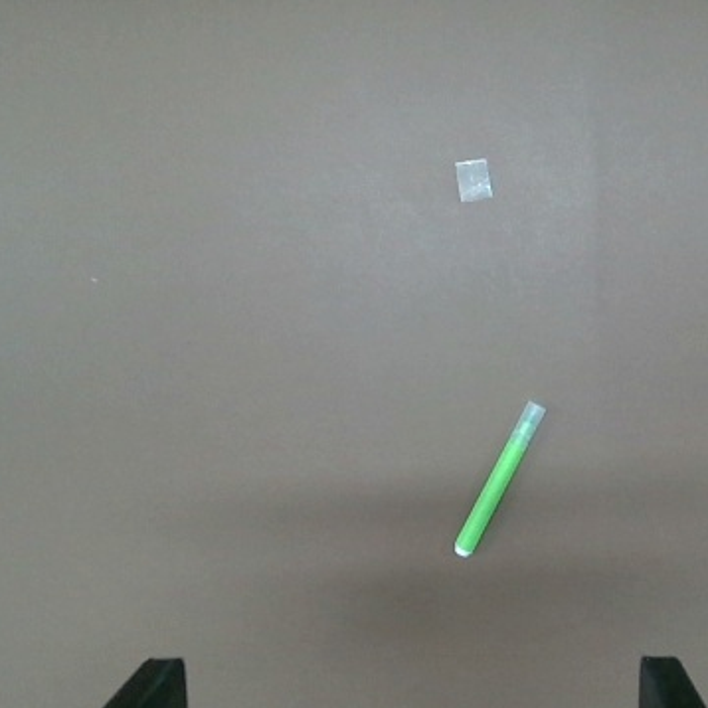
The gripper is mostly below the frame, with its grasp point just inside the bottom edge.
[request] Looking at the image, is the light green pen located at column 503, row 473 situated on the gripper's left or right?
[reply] right
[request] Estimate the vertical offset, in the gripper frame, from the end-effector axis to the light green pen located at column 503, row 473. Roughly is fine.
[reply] down 0.04 m
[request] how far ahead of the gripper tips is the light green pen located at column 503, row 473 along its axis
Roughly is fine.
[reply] 0.43 m
